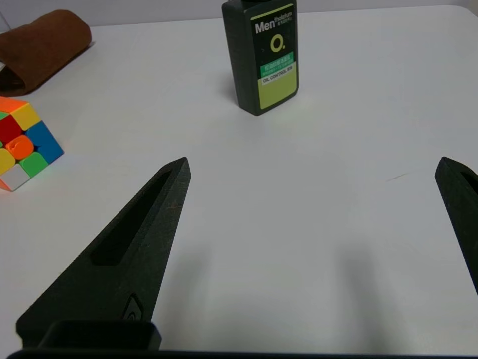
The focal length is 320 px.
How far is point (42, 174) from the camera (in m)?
0.286
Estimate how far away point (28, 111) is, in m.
0.267
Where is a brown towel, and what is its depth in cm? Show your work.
Position in the image: (36, 48)
Edges: (18, 27), (41, 83)
Size in pixels = sqrt((41 - 18)**2 + (83 - 27)**2) = 61 px
Actual size ~ 7.7 cm
Depth = focal length * actual size / size in pixels = 320 * 7.7 / 61 = 40.4 cm
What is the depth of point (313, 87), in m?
0.369
